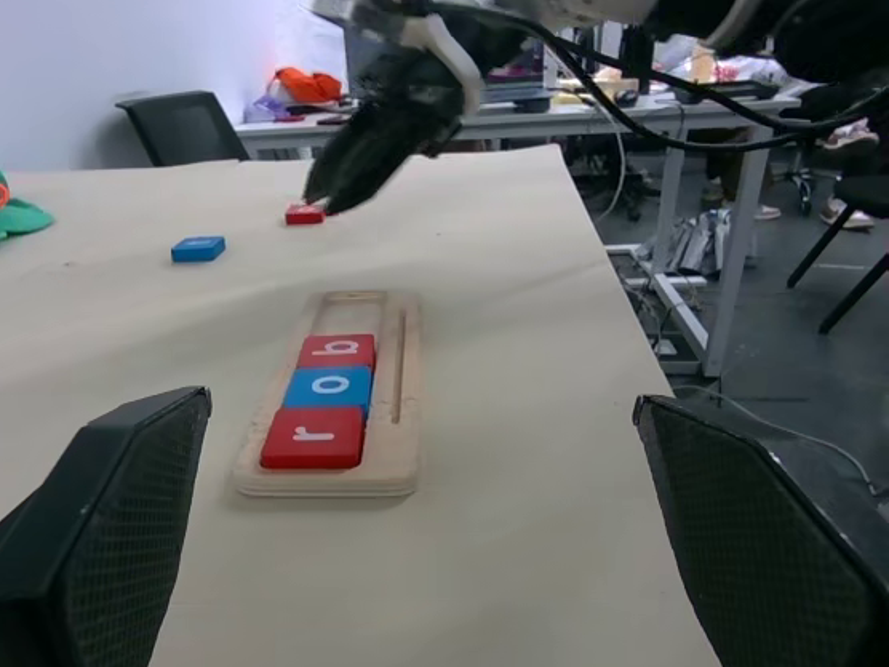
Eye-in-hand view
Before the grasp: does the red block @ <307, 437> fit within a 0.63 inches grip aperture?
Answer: no
